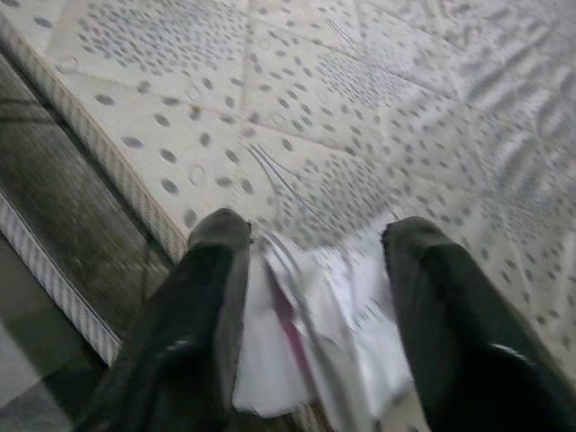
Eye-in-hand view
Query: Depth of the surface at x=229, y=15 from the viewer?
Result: It's 247 millimeters away.
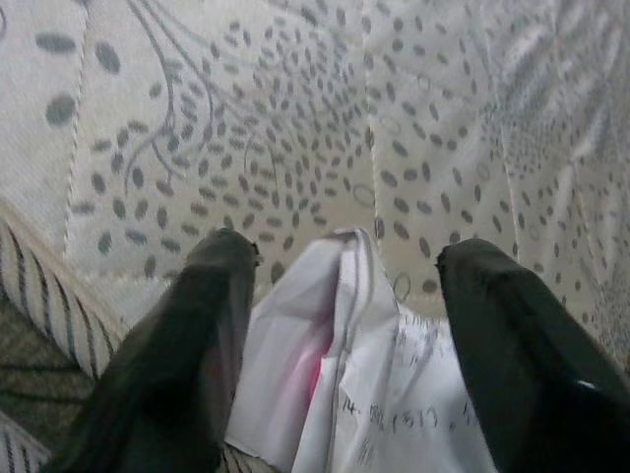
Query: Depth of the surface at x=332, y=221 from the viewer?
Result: It's 137 millimeters away.
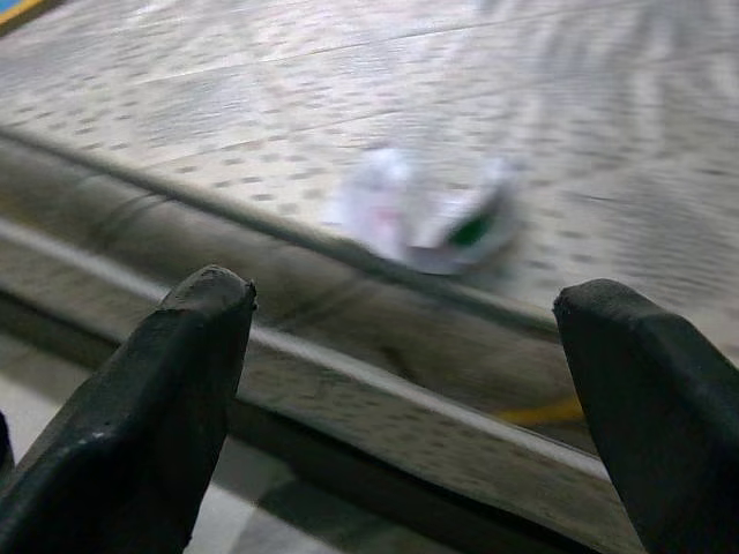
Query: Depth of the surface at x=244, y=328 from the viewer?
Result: It's 96 millimeters away.
